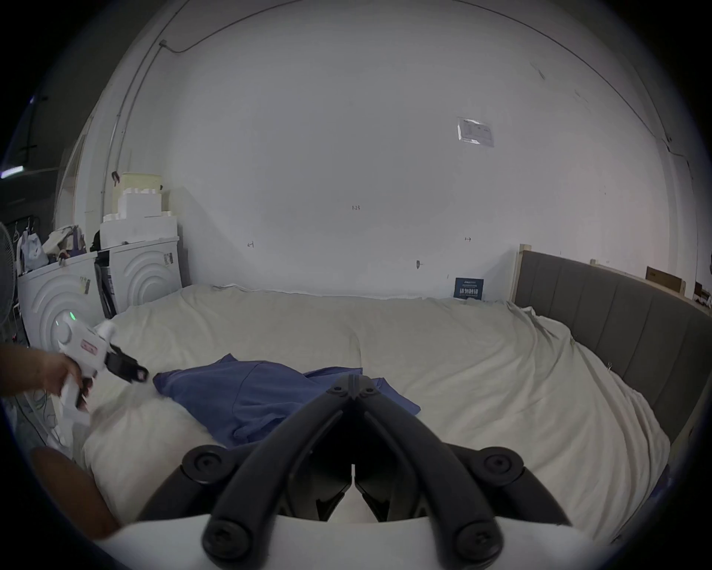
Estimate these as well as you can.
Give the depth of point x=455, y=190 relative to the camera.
37.8 in.
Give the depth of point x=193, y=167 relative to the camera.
42.3 in.
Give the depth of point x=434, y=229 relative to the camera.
40.4 in.
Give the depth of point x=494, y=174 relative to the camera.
35.4 in.
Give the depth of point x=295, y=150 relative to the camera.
39.2 in.
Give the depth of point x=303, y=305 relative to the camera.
35.2 in.
